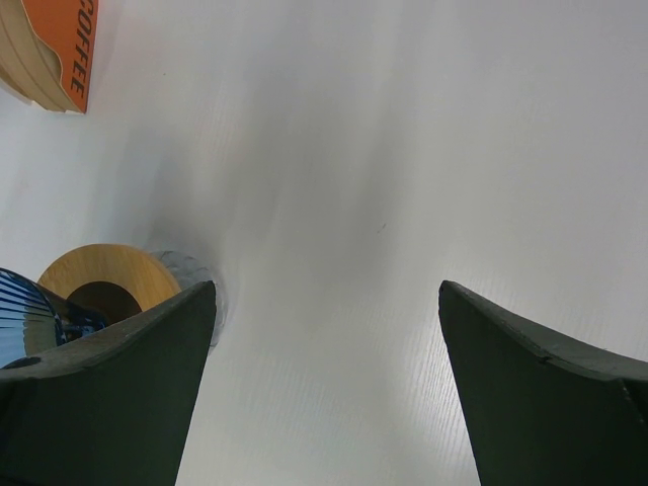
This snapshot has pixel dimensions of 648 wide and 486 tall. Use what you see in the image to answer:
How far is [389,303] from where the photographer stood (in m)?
0.34

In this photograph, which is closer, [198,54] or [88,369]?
[88,369]

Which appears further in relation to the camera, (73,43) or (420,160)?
(73,43)

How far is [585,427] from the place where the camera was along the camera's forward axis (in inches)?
2.53

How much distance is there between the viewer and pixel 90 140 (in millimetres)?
398

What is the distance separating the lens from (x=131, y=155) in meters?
0.39

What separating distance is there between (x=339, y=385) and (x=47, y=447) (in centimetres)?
30.0

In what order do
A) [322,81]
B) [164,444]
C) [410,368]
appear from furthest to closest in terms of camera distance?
[322,81], [410,368], [164,444]

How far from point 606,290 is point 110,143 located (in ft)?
1.54

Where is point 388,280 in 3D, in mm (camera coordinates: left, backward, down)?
(-51, -342, 30)

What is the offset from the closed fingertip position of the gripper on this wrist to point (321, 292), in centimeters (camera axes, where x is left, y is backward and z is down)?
(0.5, -20.1, 2.4)

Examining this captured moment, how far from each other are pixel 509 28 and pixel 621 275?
0.739 ft

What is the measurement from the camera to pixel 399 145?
0.35 m

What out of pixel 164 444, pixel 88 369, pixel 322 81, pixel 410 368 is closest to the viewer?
pixel 88 369

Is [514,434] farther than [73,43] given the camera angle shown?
No

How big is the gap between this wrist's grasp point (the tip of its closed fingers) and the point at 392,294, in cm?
20.1

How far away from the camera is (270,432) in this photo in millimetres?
352

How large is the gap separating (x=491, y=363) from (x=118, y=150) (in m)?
0.40

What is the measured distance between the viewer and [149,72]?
15.40 inches

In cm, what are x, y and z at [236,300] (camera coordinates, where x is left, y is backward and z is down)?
(8.5, -36.3, 5.0)

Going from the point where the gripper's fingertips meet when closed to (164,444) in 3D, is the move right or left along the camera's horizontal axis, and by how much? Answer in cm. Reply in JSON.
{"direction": "left", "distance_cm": 4.2}

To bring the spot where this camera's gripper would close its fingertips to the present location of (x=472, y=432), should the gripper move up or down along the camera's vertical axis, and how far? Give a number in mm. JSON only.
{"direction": "down", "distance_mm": 38}

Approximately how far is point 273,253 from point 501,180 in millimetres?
206

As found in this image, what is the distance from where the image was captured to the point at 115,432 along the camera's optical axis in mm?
81

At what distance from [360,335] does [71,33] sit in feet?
1.30

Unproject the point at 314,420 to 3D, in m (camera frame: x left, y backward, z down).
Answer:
(0.012, -0.346, 0.153)

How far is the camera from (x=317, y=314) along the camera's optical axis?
0.35 meters
